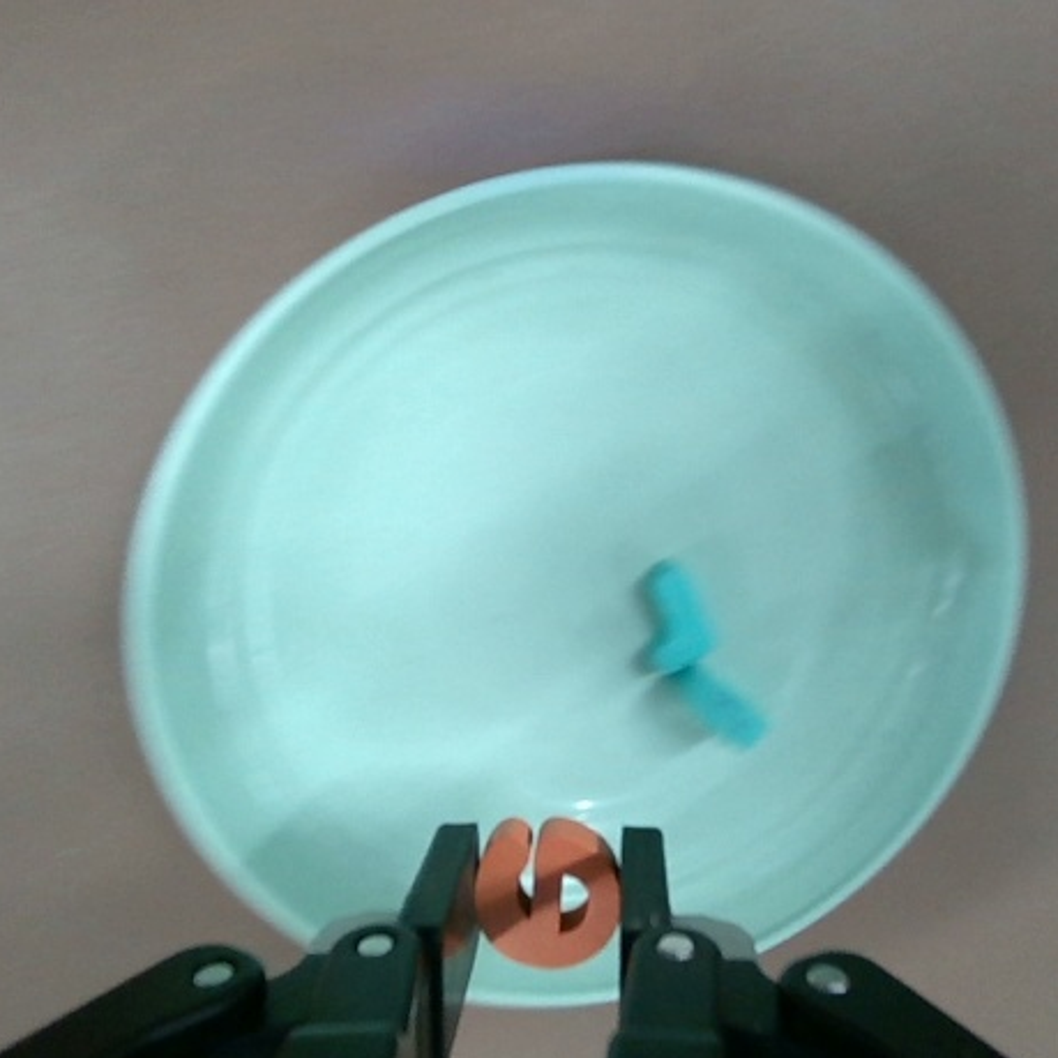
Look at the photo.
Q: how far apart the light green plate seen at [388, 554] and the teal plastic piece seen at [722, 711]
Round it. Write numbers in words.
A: nine centimetres
